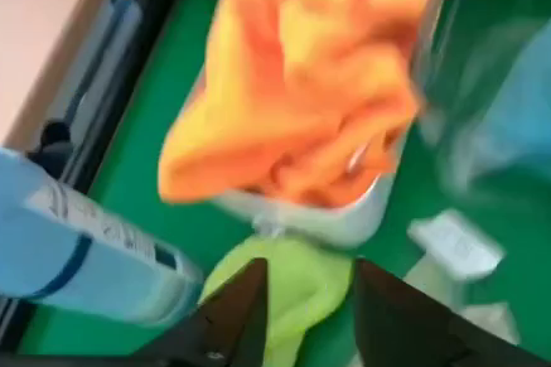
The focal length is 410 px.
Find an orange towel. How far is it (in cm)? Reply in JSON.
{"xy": [299, 112], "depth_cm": 21.5}
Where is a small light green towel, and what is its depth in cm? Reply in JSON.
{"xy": [308, 270], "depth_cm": 26.7}
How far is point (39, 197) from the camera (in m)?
0.174
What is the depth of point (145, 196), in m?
0.368
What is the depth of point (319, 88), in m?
0.206
